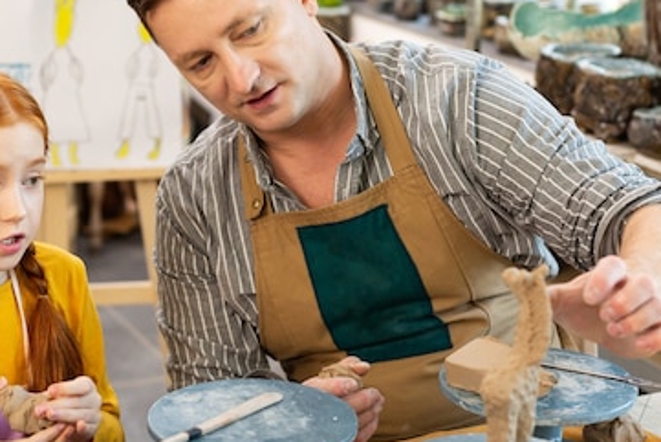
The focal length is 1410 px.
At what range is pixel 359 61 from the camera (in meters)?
1.98

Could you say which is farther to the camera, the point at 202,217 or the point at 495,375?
the point at 202,217

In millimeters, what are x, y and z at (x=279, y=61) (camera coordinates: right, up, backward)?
(-65, 202, -1781)

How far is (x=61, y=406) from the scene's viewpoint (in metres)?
1.59

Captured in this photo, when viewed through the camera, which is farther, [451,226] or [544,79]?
[544,79]

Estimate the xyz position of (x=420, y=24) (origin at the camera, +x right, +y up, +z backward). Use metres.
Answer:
(0.29, 0.63, -4.53)

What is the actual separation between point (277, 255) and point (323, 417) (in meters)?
0.54

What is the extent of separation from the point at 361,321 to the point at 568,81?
3.98 feet

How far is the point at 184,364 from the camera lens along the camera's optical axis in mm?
1991

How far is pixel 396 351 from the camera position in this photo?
1.94 m

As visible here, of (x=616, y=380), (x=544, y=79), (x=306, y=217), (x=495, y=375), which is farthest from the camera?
(x=544, y=79)

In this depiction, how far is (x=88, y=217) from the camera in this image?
5.46 meters

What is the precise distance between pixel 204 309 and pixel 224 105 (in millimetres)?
324

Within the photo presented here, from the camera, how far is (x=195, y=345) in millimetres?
1968

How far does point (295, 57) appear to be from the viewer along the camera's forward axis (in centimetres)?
180

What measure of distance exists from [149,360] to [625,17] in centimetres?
176

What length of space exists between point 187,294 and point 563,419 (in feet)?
2.32

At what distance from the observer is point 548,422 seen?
1456 millimetres

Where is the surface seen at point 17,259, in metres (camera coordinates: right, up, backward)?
(-0.40, -0.05, -1.78)

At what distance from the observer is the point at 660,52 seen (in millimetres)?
2887

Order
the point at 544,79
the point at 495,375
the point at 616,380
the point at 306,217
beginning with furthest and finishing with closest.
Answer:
1. the point at 544,79
2. the point at 306,217
3. the point at 616,380
4. the point at 495,375

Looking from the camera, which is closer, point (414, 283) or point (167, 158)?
point (414, 283)

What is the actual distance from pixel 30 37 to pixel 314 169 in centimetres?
175
